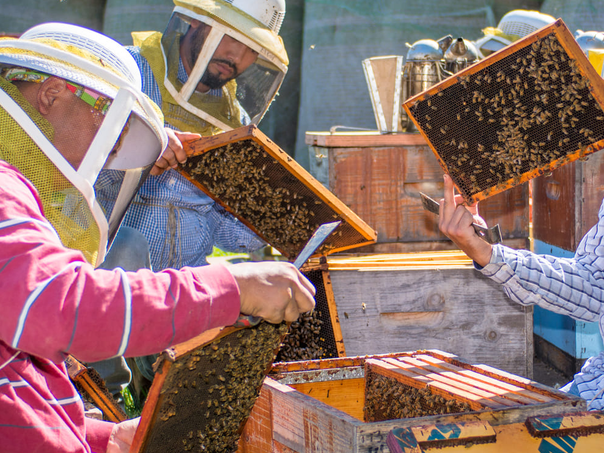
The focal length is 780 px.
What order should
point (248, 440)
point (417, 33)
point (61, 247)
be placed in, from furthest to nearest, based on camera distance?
1. point (417, 33)
2. point (248, 440)
3. point (61, 247)

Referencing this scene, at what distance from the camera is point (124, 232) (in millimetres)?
3622

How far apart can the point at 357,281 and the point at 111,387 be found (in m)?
1.37

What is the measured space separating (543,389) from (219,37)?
2.36m

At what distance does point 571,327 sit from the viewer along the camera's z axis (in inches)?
142

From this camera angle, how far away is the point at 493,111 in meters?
2.32

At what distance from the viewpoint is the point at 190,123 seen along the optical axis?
3691 millimetres

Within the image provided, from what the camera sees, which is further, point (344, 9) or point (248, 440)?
point (344, 9)

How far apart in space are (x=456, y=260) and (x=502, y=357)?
457mm

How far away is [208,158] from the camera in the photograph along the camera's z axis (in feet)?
9.07

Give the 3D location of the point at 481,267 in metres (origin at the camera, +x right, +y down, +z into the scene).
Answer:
(0.60, 0.14, 2.58)

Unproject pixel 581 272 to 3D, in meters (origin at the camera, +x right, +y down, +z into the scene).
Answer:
(0.97, 0.16, 2.62)

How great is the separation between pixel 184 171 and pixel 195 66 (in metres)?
0.99

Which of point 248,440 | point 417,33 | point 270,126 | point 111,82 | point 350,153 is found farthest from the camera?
point 270,126

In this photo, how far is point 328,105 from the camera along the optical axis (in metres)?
7.79

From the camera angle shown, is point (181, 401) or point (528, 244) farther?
point (528, 244)

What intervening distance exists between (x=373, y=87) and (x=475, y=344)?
1453 millimetres

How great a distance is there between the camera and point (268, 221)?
2898mm

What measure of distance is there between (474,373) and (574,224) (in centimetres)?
167

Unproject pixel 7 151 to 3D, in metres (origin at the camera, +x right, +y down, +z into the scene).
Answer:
(-0.62, -0.16, 1.73)

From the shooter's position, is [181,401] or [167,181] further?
[167,181]

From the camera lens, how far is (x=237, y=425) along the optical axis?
2252 mm

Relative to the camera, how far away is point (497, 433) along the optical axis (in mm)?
1674
